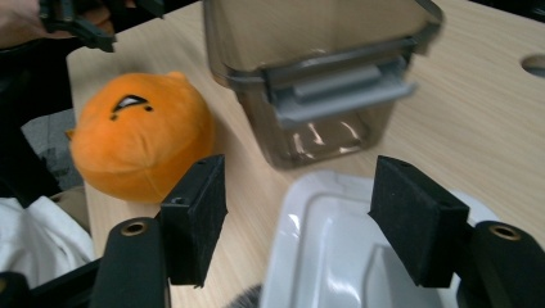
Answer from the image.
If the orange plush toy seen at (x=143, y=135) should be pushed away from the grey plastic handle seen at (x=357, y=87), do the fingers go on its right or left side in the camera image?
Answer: Right
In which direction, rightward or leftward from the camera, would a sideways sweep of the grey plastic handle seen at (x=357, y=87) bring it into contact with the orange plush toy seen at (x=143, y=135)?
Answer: Leftward
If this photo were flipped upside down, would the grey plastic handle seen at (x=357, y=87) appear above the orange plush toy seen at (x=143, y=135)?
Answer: No
